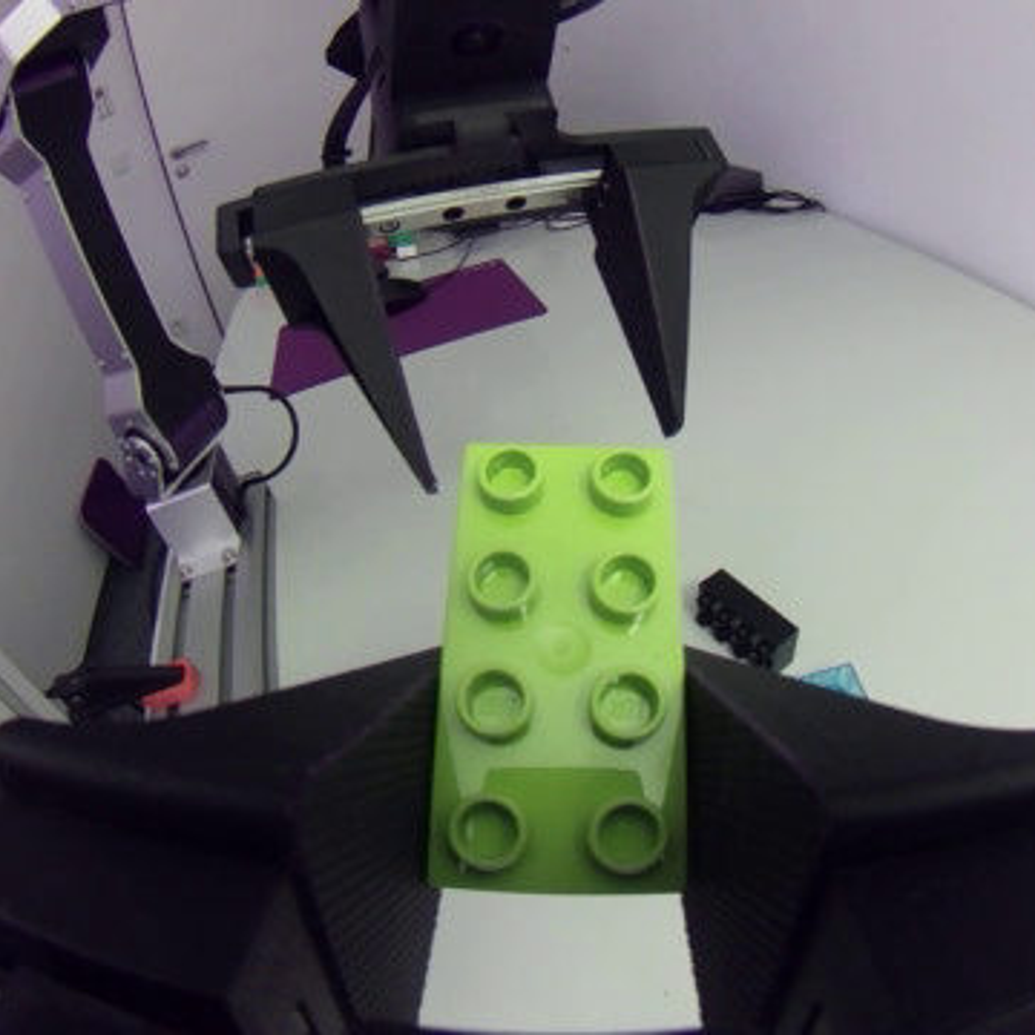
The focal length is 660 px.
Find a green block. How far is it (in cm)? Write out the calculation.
Position in the image: (559, 717)
Edge pixels: (441, 669), (682, 669)
Size in the image = 682 - 441 = 241 px
Actual size ≈ 3.3 cm
Distance from the camera = focal length × actual size / size in the image = 660 × 3.3 / 241 = 9.0 cm
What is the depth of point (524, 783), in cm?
7.9
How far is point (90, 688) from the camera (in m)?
0.30
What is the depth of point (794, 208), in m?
0.97
